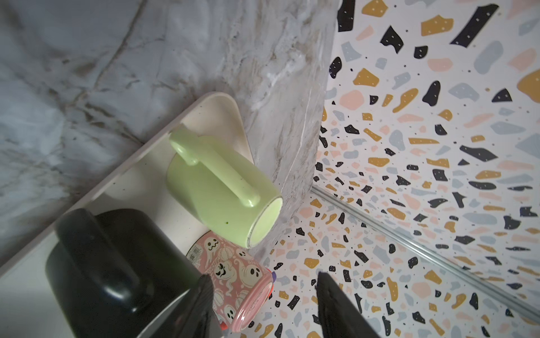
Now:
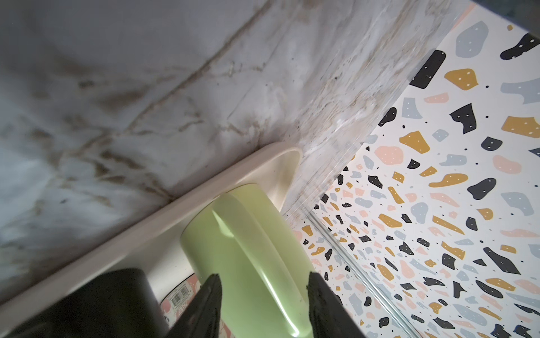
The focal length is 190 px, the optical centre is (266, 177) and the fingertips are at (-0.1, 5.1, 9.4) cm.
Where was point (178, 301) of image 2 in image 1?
[193, 259]
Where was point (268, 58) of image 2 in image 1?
[164, 31]
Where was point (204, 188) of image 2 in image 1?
[162, 131]
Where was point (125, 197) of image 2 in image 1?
[110, 140]
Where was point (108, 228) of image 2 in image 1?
[107, 166]
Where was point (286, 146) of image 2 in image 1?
[212, 93]
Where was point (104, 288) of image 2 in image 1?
[125, 220]
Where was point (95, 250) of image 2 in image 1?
[104, 180]
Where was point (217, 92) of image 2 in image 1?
[140, 59]
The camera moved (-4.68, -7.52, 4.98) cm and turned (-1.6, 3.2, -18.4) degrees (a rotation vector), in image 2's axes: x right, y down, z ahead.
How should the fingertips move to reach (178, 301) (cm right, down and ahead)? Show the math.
Match in image 1: (193, 259)
Lens distortion: small
Corrected for the turn = (193, 259) rotated by (1.6, -3.2, 18.4) degrees = (160, 226)
Disparity in y = 226 - 301 = -75 px
Pixels from centre = 226 - 177 = 49 px
Depth = (focal length × move down - pixels from centre × move ahead) / disparity = (190 × (-7.52) - 49 × 4.98) / (-75) = (-1428.8 - 244.02) / (-75) = -1672.82 / (-75) = 22.3 cm
Right of the camera ≈ -10.4 cm
Down from the camera ≈ 13.6 cm
Offset = (right, down, depth) - fingertips = (-10.4, 13.6, 22.3) - (-0.1, 5.1, 9.4) = (-10.3, 8.5, 12.9) cm
Between the fingers? no
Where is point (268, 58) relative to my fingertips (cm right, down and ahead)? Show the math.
Match in image 1: (164, 31)
Lens distortion: small, but non-square pixels can throw off triangulation
Depth by eye ≈ 8.3 cm
Right of the camera ≈ 0.1 cm
Down from the camera ≈ -4.8 cm
Offset = (right, down, depth) - fingertips = (0.1, -4.8, 8.3) - (-0.1, 5.1, 9.4) = (0.2, -9.9, -1.1) cm
Between the fingers? no
